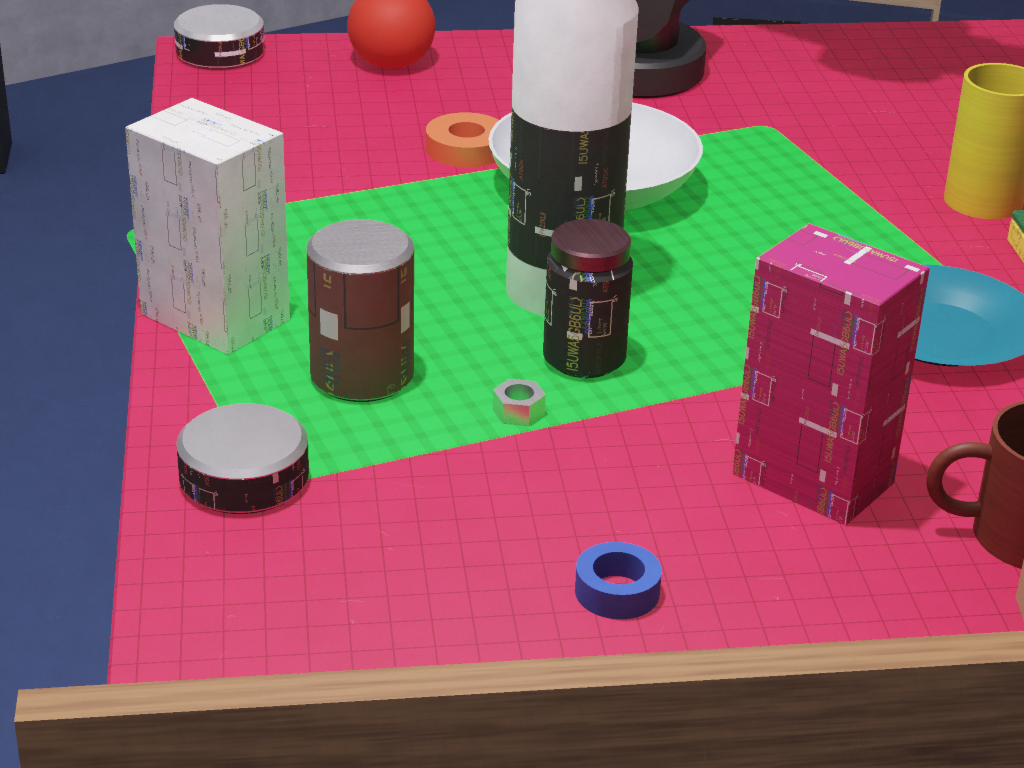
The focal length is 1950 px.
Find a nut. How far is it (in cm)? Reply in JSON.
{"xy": [519, 402], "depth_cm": 134.3}
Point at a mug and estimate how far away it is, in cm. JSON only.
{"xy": [996, 488], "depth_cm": 122.1}
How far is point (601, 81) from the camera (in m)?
1.374
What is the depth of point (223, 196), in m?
1.349
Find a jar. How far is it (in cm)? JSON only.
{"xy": [587, 298], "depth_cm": 136.1}
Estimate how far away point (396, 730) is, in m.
0.838
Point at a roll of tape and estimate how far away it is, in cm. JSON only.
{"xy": [618, 595], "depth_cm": 116.6}
